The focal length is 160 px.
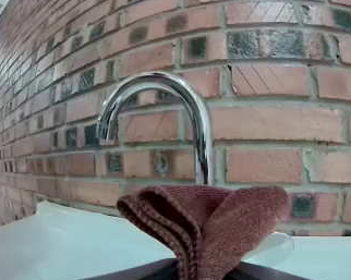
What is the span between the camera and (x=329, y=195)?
0.542ft

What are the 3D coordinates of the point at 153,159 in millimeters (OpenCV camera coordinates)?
(-38, 32, 280)

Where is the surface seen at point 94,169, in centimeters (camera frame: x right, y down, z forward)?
(-17.3, 5.6, 33.6)

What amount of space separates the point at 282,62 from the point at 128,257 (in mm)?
375

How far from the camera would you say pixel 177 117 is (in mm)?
266

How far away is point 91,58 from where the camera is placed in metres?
0.356

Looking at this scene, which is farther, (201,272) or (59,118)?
(59,118)

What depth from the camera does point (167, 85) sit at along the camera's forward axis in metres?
0.180

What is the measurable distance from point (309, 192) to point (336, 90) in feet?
0.514

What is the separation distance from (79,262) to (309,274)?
349 mm

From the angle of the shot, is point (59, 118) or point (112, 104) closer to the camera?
point (112, 104)

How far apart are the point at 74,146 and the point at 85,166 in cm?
5.7

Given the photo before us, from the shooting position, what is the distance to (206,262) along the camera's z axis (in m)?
0.066

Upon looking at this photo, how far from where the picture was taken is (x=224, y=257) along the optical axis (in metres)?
0.067

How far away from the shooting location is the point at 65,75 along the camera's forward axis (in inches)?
15.44

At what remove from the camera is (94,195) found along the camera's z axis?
337 mm

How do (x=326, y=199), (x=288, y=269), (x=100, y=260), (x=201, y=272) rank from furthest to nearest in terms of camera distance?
1. (x=100, y=260)
2. (x=326, y=199)
3. (x=288, y=269)
4. (x=201, y=272)
